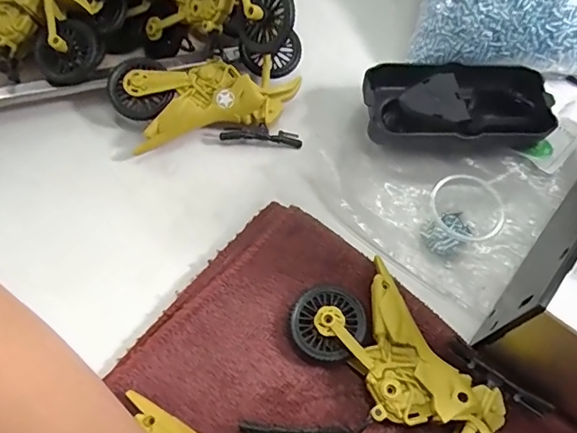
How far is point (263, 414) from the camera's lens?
221 millimetres

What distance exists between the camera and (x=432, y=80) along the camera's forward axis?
0.285 metres

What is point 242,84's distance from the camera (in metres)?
0.283

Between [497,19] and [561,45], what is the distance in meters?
0.046

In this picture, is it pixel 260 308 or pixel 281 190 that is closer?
pixel 260 308

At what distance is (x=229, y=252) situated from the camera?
0.837ft

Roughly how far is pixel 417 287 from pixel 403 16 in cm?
21.8

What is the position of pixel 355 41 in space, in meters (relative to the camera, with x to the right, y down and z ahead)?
(0.048, -0.125, 0.340)

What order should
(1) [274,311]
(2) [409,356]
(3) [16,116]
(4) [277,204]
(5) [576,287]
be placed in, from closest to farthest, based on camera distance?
(5) [576,287] < (2) [409,356] < (1) [274,311] < (4) [277,204] < (3) [16,116]

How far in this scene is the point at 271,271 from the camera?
0.828 ft

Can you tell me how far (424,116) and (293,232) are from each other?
10.5 cm

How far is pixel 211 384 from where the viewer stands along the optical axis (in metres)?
0.228

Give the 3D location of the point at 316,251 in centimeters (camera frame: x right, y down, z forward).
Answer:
(1.5, 1.9, 25.5)

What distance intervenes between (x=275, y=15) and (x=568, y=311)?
20.1 cm

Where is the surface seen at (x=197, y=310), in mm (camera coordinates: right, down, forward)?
(-46, 48, 241)

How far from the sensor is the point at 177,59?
1.006ft

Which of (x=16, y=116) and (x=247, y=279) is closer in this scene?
(x=247, y=279)

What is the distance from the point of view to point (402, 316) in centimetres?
22.5

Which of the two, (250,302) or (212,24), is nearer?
(250,302)

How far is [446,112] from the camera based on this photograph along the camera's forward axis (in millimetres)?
276

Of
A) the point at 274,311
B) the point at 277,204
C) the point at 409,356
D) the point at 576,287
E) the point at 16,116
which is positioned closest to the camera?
the point at 576,287

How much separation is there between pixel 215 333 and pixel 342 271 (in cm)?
7.3

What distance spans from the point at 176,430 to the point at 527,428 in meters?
0.157
